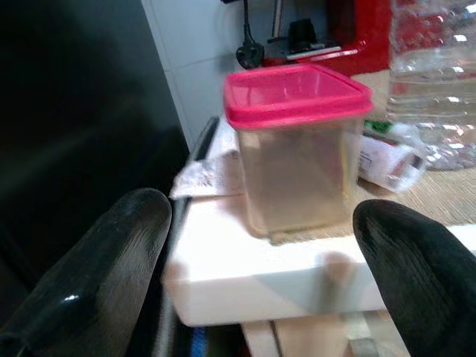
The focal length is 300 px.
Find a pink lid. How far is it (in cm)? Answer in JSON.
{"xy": [336, 94], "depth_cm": 12.7}
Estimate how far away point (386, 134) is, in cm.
17.0
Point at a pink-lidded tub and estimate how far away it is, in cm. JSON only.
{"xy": [296, 115], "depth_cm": 12.5}
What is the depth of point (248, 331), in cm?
17.7
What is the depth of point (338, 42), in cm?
44.8
